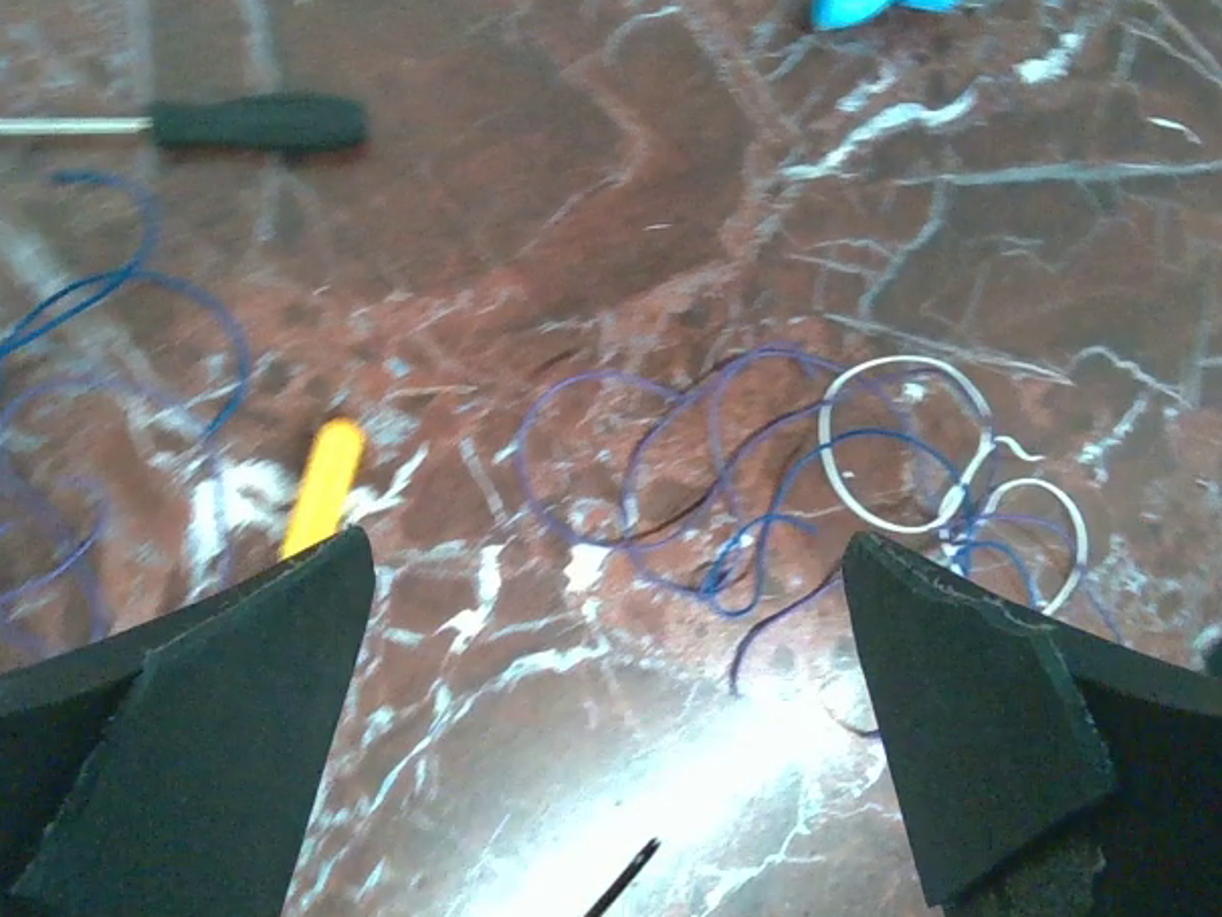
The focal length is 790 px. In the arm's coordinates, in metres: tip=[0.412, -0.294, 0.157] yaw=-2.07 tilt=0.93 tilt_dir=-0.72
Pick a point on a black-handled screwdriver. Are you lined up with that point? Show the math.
Black-handled screwdriver: at (277, 120)
Going straight down, the gripper lands at: (474, 500)
Error right in the image ≈ -0.072 m
Error up in the image ≈ 0.136 m
Image right, in the arm's axes = (cos(yaw), sin(yaw)) = (cos(-2.07), sin(-2.07)) = (-0.479, -0.878)
Image up, in the arm's axes = (-sin(yaw), cos(yaw)) = (0.878, -0.479)
Move = error right * image right + error up * image up = -0.072 * (-0.479, -0.878) + 0.136 * (0.878, -0.479) = (0.154, -0.002) m
New position = tip + move = (0.412, -0.294) + (0.154, -0.002) = (0.566, -0.296) m
Distance to move = sqrt(0.154^2 + (-0.002)^2) = 0.154 m
Lined up (within 0.02 m)? 0.154 >= 0.02, so no
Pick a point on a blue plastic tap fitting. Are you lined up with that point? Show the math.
Blue plastic tap fitting: at (847, 9)
Going straight down, the gripper lands at: (474, 500)
Error right in the image ≈ 0.159 m
Error up in the image ≈ 0.212 m
Image right, in the arm's axes = (cos(yaw), sin(yaw)) = (cos(-2.07), sin(-2.07)) = (-0.479, -0.878)
Image up, in the arm's axes = (-sin(yaw), cos(yaw)) = (0.878, -0.479)
Move = error right * image right + error up * image up = 0.159 * (-0.479, -0.878) + 0.212 * (0.878, -0.479) = (0.110, -0.241) m
New position = tip + move = (0.412, -0.294) + (0.110, -0.241) = (0.522, -0.535) m
Distance to move = sqrt(0.110^2 + (-0.241)^2) = 0.265 m
Lined up (within 0.02 m)? 0.265 >= 0.02, so no
